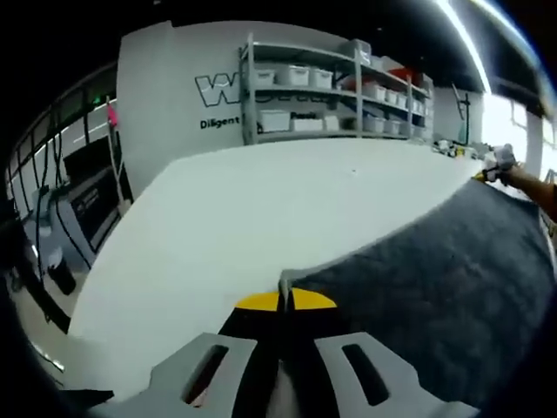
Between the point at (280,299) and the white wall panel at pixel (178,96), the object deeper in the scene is the white wall panel at pixel (178,96).
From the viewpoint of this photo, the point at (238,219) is 0.225 metres away.
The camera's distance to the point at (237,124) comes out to 2.255 metres.
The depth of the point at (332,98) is 2.619 metres.
